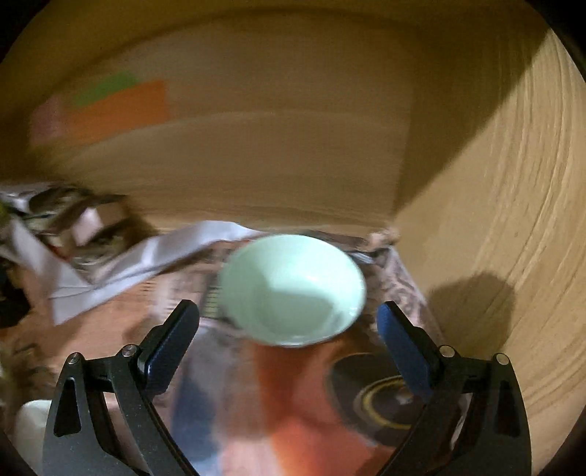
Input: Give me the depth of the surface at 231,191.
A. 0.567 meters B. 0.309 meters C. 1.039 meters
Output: B.
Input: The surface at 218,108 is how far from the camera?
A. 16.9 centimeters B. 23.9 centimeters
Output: B.
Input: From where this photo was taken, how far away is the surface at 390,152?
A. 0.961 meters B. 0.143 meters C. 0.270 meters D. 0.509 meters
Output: C.
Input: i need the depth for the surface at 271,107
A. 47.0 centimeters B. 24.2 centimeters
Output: B.
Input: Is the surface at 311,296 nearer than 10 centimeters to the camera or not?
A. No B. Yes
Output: A.
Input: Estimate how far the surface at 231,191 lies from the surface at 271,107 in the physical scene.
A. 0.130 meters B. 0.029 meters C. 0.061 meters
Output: A.
